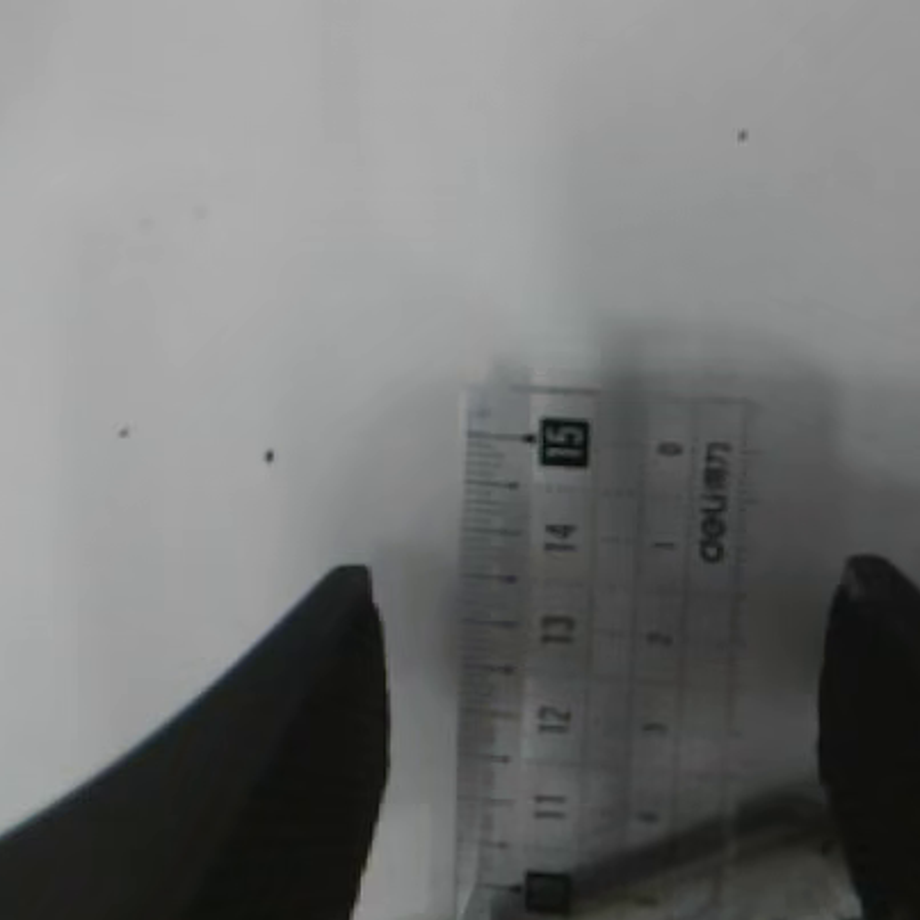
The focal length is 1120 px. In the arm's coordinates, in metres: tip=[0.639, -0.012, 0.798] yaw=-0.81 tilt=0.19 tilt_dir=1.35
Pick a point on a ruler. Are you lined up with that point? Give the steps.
Ruler: at (606, 608)
Where the gripper would land: (599, 582)
Gap right in the image ≈ 0.001 m
Gap up in the image ≈ -0.004 m
Image right, in the arm's axes = (cos(yaw), sin(yaw)) = (cos(-0.81), sin(-0.81)) = (0.689, -0.724)
Image up, in the arm's axes = (-sin(yaw), cos(yaw)) = (0.724, 0.689)
Move = gap right × image right + gap up × image up = 0.001 × (0.689, -0.724) + (-0.004) × (0.724, 0.689) = (-0.002, -0.003) m
Goal = tip + move = (0.639, -0.012) + (-0.002, -0.003) = (0.637, -0.015) m
Length of the move = √((-0.002)² + (-0.003)²) = 0.004 m
Lined up (within 0.02 m)? 0.004 < 0.02, so yes
